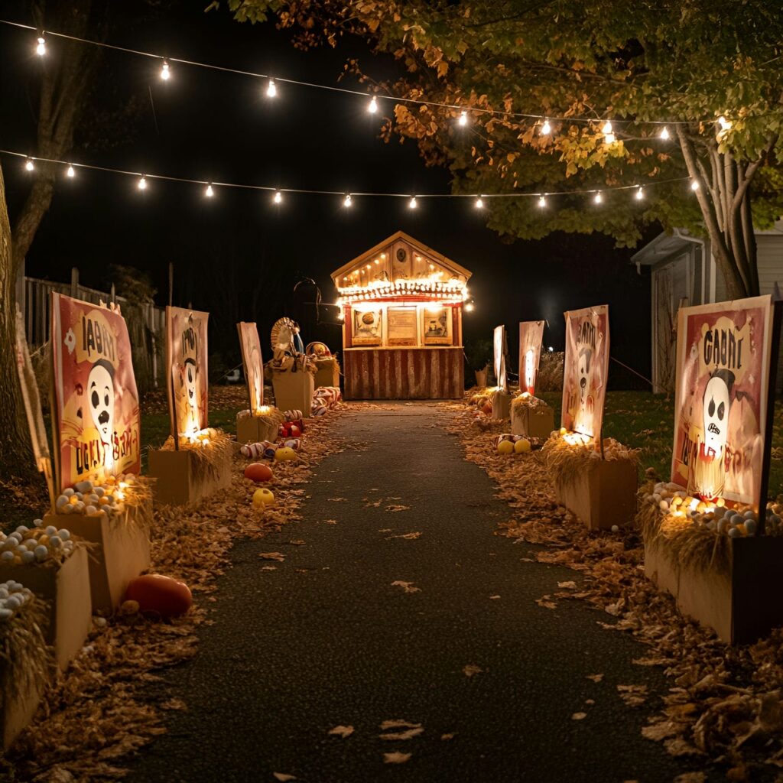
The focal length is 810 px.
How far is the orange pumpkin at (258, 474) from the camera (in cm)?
903.1
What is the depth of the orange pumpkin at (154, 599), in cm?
467.2
